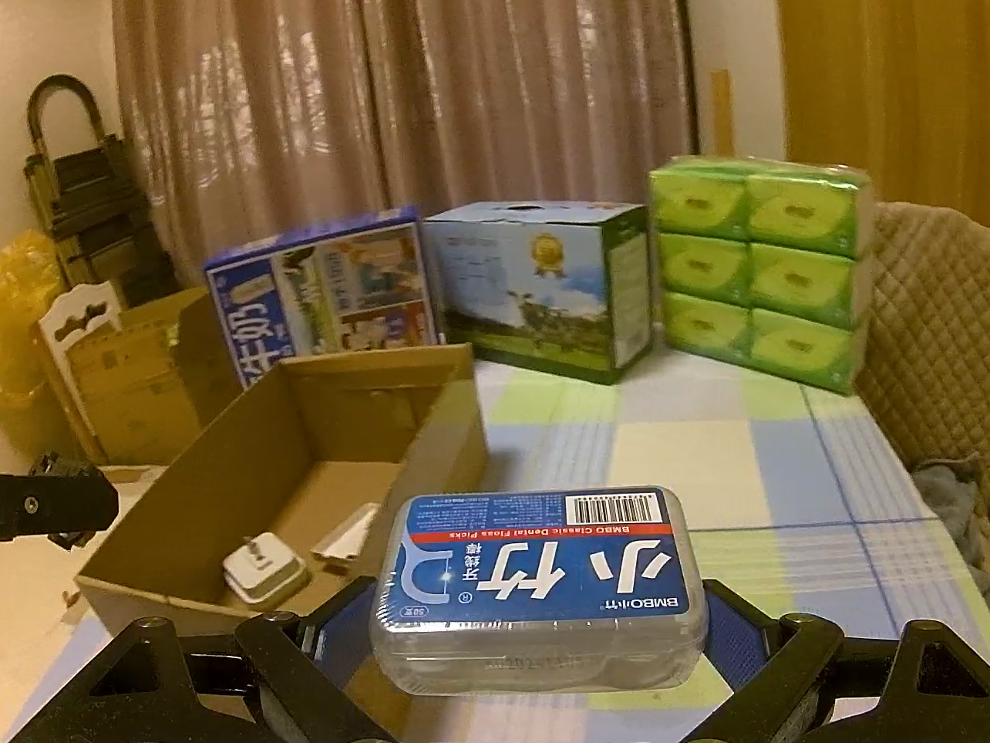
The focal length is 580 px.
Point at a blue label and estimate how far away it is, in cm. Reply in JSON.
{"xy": [580, 554], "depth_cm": 13.1}
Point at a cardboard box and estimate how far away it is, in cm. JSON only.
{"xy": [340, 285], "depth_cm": 65.7}
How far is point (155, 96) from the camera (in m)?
1.391
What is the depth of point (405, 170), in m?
1.437
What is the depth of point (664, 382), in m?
0.693
